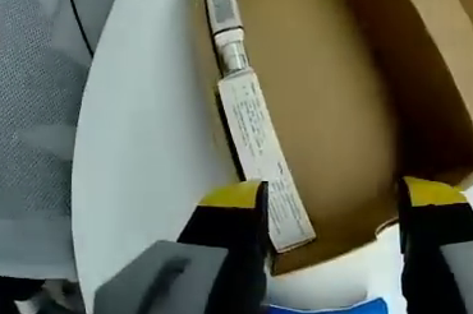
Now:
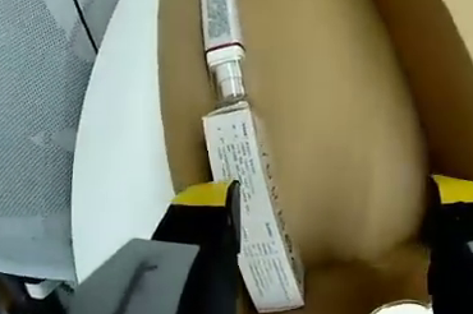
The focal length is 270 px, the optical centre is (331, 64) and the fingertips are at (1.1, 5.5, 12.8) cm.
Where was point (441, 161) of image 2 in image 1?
[412, 122]
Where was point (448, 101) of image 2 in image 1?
[414, 71]
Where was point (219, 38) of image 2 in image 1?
[224, 23]
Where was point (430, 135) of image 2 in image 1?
[400, 101]
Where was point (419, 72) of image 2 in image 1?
[390, 52]
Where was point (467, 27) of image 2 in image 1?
[426, 16]
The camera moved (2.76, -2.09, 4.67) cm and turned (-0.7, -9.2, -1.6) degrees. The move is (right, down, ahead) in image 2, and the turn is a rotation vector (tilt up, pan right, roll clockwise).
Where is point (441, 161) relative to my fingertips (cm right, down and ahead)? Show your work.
In image 1: (412, 122)
Lens distortion: too large to triangulate
Estimated depth ≈ 17.2 cm
Right of the camera ≈ 7.8 cm
Down from the camera ≈ 6.9 cm
From the fingertips = (right, down, depth) - fingertips = (7.8, 6.9, 17.2) - (1.1, 5.5, 12.8) = (6.7, 1.4, 4.4) cm
Would closing now pinch that exact spot? no
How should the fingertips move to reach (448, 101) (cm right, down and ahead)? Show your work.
In image 1: (414, 71)
Lens distortion: too large to triangulate
Estimated depth ≈ 15.4 cm
Right of the camera ≈ 7.1 cm
Down from the camera ≈ 2.3 cm
From the fingertips = (right, down, depth) - fingertips = (7.1, 2.3, 15.4) - (1.1, 5.5, 12.8) = (6.0, -3.2, 2.6) cm
Would closing now pinch that exact spot? no
